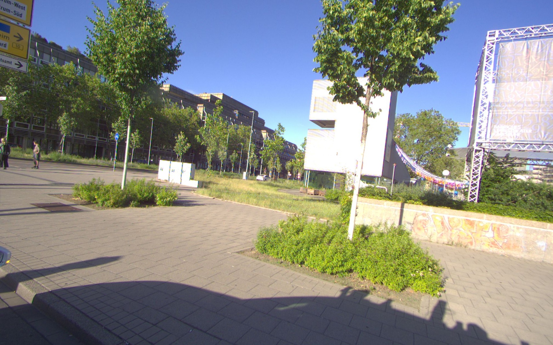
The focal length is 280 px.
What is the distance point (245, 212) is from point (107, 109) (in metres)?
72.5

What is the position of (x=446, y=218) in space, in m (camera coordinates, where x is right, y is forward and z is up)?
(4.62, 7.76, -1.00)

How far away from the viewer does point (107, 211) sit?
698 centimetres

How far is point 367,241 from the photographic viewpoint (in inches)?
232

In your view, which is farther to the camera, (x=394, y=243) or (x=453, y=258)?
(x=453, y=258)

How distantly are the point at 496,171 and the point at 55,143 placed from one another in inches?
2989

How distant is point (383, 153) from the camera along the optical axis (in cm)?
3127

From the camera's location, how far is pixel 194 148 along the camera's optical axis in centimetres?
7820

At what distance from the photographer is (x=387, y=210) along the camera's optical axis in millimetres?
8519

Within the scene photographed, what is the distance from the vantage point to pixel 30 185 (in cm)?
1019

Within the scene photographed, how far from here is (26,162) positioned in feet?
74.9

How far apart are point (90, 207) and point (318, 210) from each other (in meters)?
7.32

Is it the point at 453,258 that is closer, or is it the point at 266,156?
the point at 453,258

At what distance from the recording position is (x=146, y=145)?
67.3 m

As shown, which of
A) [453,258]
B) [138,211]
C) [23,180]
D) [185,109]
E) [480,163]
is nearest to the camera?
[453,258]

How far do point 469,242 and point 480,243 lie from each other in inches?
9.4

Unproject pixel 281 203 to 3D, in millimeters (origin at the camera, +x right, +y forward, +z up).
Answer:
(146, 11945, -931)

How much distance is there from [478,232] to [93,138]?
75773 mm

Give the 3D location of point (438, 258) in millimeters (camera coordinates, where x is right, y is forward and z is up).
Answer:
(3392, 6014, -1594)

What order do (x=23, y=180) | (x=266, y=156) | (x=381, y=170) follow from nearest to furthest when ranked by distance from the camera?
(x=23, y=180)
(x=381, y=170)
(x=266, y=156)

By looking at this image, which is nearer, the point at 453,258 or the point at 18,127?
the point at 453,258

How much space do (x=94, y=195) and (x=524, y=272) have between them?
33.3 ft

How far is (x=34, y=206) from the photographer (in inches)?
265
